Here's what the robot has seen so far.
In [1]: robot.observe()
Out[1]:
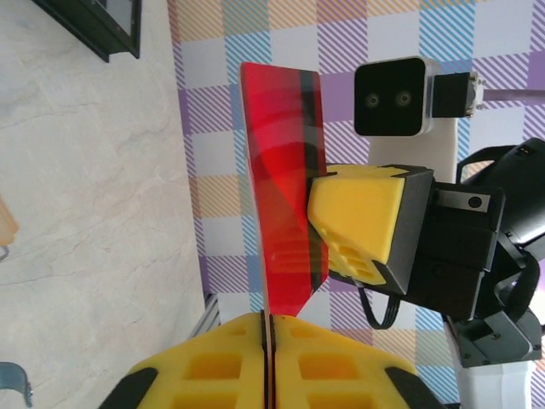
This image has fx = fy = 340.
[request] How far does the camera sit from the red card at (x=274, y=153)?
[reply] Maybe 0.108 m.
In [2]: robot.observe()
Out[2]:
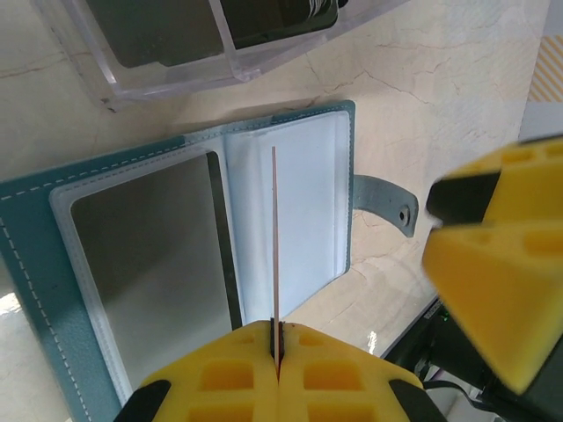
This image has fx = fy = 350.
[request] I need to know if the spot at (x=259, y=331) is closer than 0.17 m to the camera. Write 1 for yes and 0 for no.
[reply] 1
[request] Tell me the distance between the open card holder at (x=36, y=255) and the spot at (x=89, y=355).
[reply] That's roughly 0.039 m.
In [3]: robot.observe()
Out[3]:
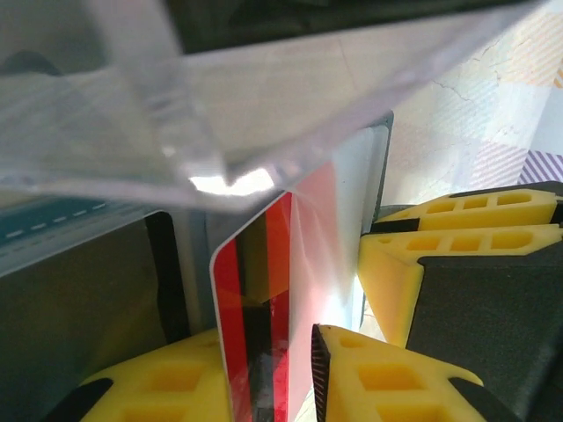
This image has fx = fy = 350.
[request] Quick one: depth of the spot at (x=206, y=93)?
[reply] 0.069 m or so.
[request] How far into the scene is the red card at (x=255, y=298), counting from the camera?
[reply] 0.076 m from the camera.
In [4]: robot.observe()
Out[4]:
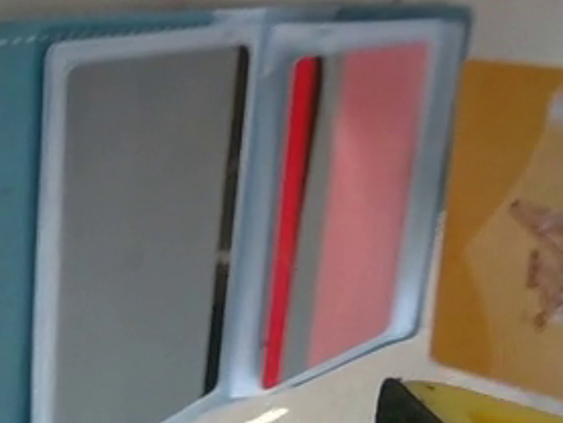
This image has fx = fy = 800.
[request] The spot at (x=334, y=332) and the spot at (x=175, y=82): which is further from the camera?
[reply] It would be the spot at (x=334, y=332).
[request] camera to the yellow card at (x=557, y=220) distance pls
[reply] Its depth is about 0.214 m.
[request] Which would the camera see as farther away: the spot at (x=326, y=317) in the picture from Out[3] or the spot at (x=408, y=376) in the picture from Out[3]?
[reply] Looks like the spot at (x=326, y=317) in the picture from Out[3].
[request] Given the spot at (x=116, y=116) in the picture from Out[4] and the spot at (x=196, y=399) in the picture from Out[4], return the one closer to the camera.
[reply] the spot at (x=116, y=116) in the picture from Out[4]
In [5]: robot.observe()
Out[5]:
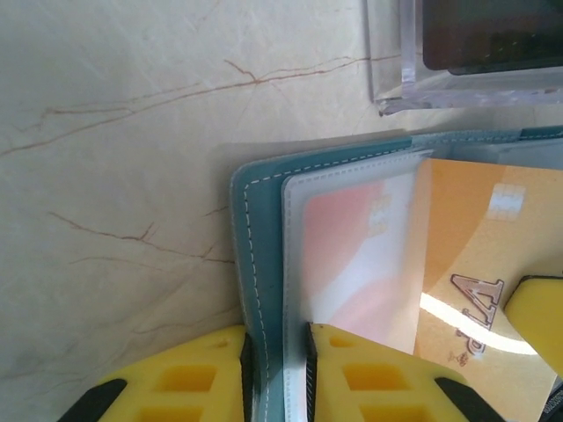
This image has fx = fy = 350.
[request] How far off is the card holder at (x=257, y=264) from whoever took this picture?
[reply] Looks like 0.078 m.
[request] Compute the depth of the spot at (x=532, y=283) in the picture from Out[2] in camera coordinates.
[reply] 0.072 m or so.
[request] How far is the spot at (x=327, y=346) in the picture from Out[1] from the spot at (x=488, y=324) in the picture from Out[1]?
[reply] approx 0.221 m
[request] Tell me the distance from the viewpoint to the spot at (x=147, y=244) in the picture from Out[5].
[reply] Roughly 0.070 m.
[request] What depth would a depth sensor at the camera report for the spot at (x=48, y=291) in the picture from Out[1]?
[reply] Maybe 0.300 m.
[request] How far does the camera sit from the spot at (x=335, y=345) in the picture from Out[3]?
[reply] 0.075 m, roughly.
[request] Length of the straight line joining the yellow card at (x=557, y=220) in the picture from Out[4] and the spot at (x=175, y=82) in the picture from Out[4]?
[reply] Close to 0.108 m.
